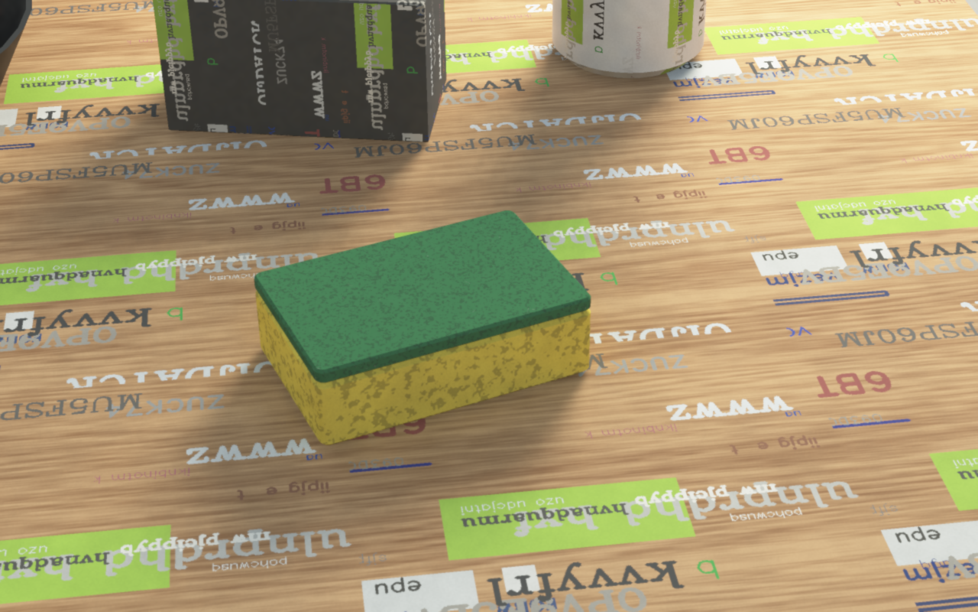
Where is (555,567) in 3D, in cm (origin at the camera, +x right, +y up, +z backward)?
(2.3, -8.9, -61.8)

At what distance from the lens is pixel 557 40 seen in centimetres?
92.8

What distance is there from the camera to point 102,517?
0.64 m

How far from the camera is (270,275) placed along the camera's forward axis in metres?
0.70

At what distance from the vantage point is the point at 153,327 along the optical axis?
0.74 m

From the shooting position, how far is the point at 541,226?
80.1 cm

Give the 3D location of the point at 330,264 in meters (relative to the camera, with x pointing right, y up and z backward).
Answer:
(-0.062, 0.016, -0.711)

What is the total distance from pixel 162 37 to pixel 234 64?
0.04m

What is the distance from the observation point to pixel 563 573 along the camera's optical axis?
61.6cm

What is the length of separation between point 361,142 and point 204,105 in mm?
77

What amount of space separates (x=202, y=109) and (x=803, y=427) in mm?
346

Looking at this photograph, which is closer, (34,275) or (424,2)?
(34,275)

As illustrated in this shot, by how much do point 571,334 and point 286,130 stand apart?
23.6 cm

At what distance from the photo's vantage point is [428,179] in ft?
2.74

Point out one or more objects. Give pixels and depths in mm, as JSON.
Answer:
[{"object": "sponge", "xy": [421, 324], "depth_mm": 676}]

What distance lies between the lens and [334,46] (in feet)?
2.76

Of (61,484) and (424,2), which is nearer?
(61,484)

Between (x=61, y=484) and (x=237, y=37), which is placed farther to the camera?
(x=237, y=37)
